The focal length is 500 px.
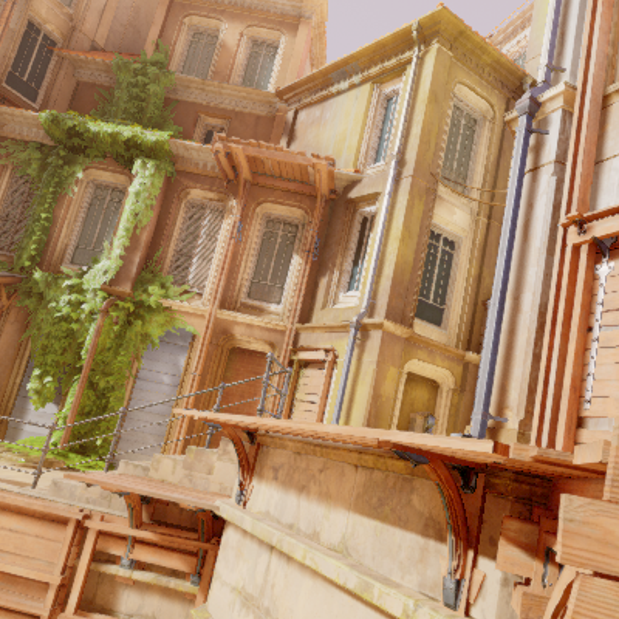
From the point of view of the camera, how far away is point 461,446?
2092 mm

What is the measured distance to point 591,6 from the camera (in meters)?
6.25

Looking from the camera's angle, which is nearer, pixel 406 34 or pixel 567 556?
pixel 567 556

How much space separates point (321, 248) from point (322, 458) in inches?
401

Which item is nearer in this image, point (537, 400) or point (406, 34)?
point (537, 400)

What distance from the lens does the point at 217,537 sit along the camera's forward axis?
21.8ft

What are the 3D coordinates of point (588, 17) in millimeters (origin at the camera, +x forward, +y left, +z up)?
(6232, -3439, 3519)

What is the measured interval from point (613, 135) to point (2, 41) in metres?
16.9

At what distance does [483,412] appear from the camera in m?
5.09

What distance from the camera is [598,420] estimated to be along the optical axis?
180 inches

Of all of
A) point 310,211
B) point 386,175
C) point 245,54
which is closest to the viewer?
point 386,175

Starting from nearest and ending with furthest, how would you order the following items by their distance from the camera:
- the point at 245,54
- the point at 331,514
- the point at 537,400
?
the point at 331,514
the point at 537,400
the point at 245,54

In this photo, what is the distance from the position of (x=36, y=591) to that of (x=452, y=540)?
6.60 m

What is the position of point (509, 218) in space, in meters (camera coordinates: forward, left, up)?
(5.75, -2.36, 1.03)

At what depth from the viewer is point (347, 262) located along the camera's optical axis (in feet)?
45.2

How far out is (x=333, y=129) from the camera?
15.9m

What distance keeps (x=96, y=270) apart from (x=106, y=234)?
5.81ft

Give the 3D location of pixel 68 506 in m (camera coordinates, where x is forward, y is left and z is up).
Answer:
(7.10, 3.40, -2.84)

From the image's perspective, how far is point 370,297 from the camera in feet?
39.1

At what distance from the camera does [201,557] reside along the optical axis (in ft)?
21.5

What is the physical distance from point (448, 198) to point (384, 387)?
5679 mm

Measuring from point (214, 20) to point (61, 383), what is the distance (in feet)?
46.2
